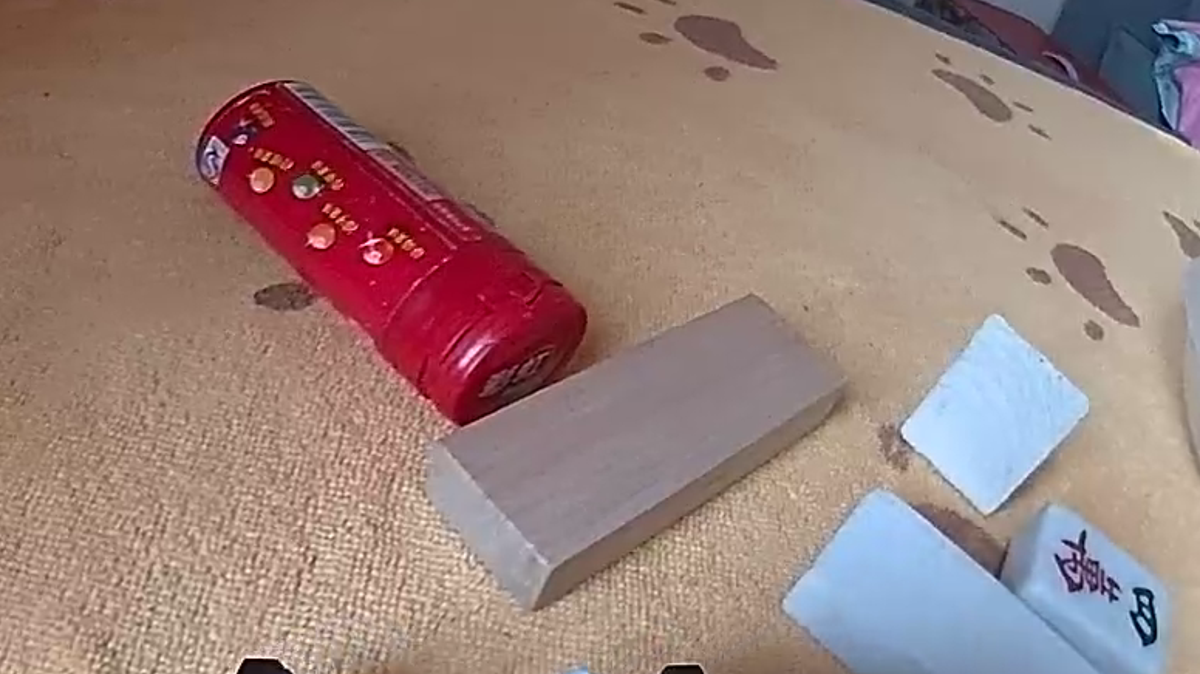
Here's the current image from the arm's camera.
- Determine whether the red can is wider than 2.3 inches. Answer yes or no.
- no
- Not the length, the width: how wide is the wooden block at [562, 481], in inches?
- ~1.2 inches
- What's the z-distance of the wooden block at [562, 481] from the camera, in inches?
- ~6.1 inches
